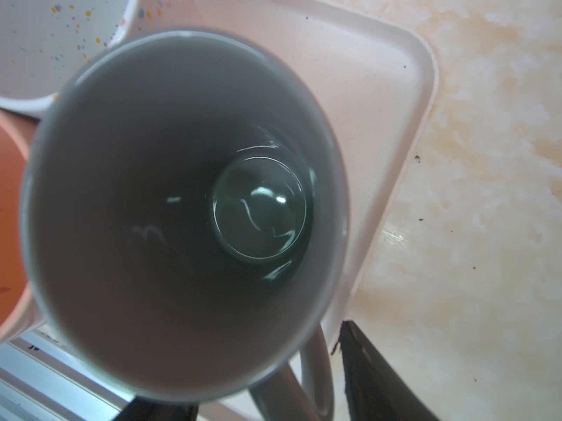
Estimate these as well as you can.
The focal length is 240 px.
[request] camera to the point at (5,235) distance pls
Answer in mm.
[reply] 124 millimetres
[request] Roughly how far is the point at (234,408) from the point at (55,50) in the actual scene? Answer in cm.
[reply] 23.4 centimetres
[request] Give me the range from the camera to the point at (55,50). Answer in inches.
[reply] 4.7 inches
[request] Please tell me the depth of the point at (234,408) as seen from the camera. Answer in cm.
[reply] 17.0 centimetres
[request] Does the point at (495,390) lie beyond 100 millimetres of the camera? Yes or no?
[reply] yes
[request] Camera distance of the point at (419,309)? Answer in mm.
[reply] 161 millimetres
